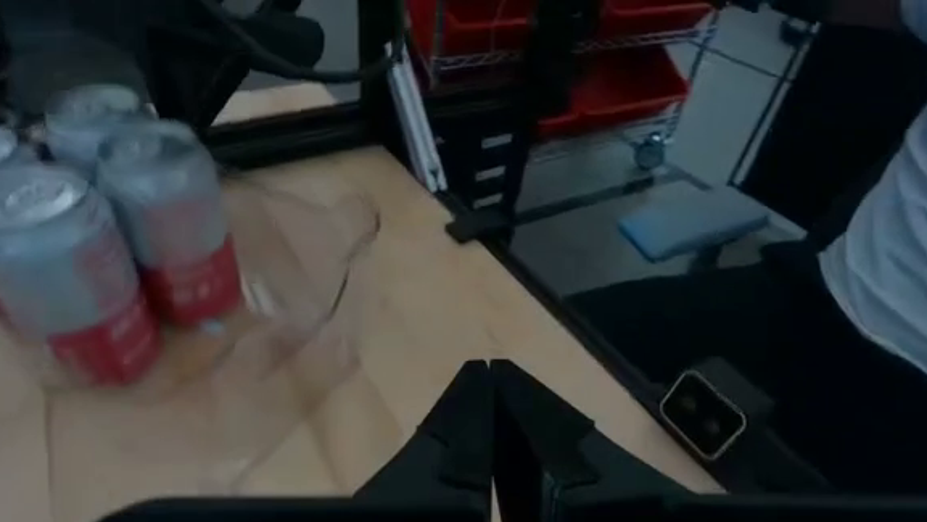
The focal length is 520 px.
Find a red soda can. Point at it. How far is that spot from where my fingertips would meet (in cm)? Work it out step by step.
Where the fingertips would meet: at (481, 386), depth ~ 11.0 cm
Red soda can: at (156, 168), depth ~ 29.9 cm
Ahead = object depth - fingertip depth = 29.9 - 11.0 = 18.9 cm
Right of the fingertips ~ -16.9 cm
Down from the fingertips ~ -9.2 cm
Straight-line distance = sqrt(ahead**2 + right**2 + down**2) = sqrt(18.9**2 + (-16.9)**2 + (-9.2)**2) = 27.0 cm
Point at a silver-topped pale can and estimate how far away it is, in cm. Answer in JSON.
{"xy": [92, 110], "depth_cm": 32.6}
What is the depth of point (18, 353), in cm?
33.8
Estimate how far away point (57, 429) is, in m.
0.301
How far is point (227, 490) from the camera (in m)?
0.283
